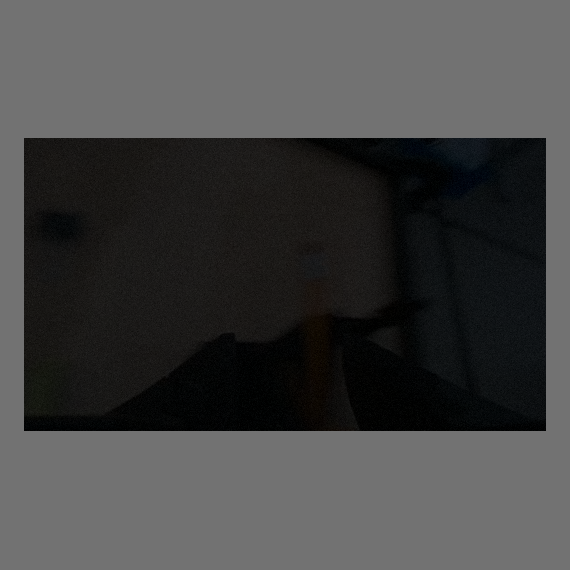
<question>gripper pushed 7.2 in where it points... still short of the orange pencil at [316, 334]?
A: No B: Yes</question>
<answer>A: No</answer>
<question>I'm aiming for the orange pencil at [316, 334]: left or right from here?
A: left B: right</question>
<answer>B: right</answer>
